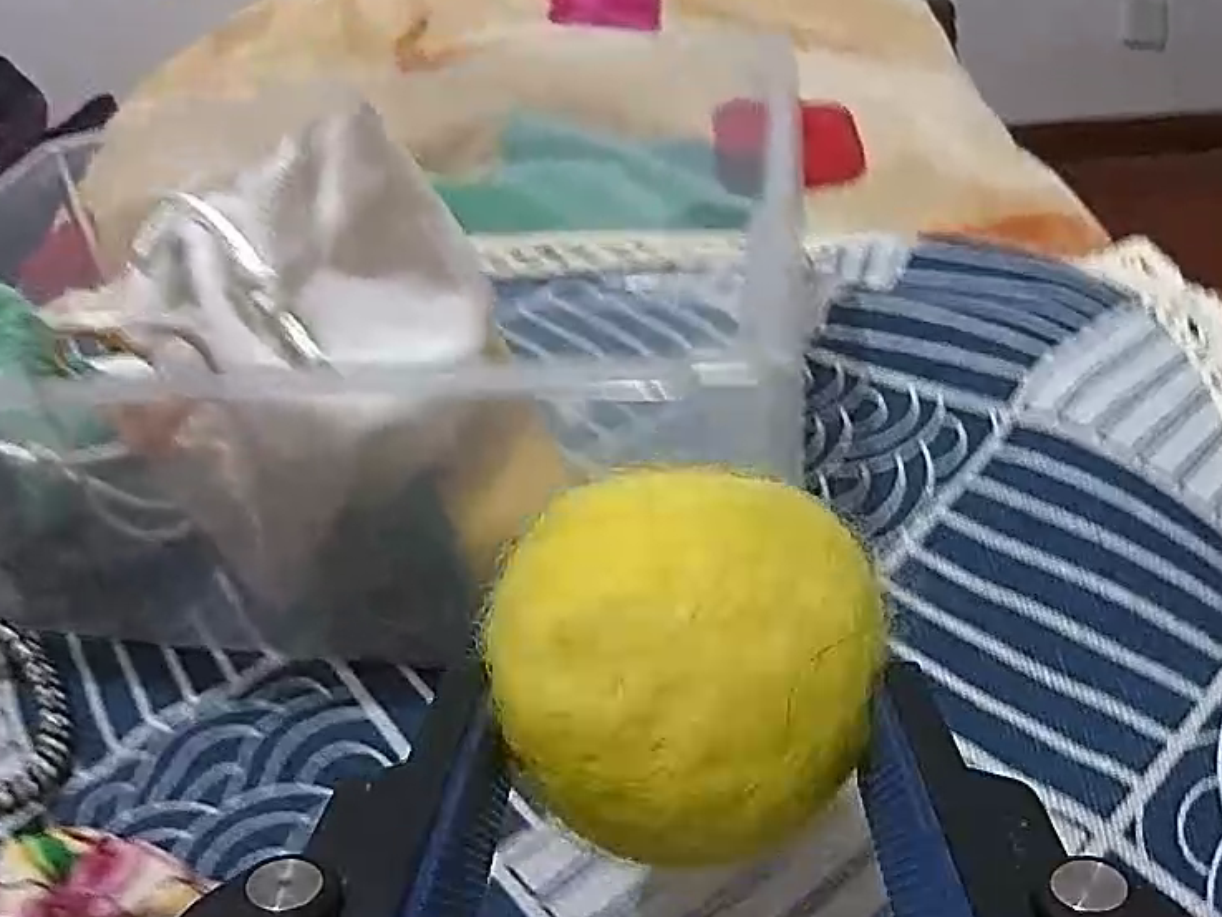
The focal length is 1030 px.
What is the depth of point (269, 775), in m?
0.181
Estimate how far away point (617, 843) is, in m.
0.110
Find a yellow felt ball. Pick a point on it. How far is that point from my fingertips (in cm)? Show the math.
Where the fingertips would meet: pixel (684, 731), depth ≈ 12.9 cm
Yellow felt ball: pixel (682, 629), depth ≈ 10.6 cm
Forward = object depth - fingertip depth = 10.6 - 12.9 = -2.3 cm
Right of the fingertips ≈ 0.0 cm
Down from the fingertips ≈ -1.8 cm
Total distance = √(forward² + right² + down²) = √((-2.3)² + 0.0² + (-1.8)²) = 2.9 cm
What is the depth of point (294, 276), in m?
0.177
